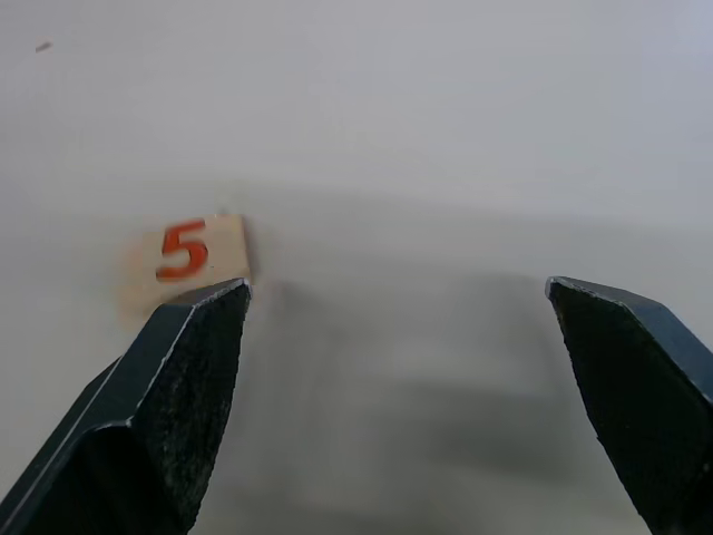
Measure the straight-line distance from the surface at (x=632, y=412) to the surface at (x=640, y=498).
roughly 1.3 centimetres
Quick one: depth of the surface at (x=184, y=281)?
roughly 11.0 centimetres
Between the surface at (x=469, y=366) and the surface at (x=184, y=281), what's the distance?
roughly 7.2 centimetres
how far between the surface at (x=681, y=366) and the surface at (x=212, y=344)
roughly 7.4 centimetres
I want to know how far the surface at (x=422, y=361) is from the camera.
roughly 9.7 centimetres
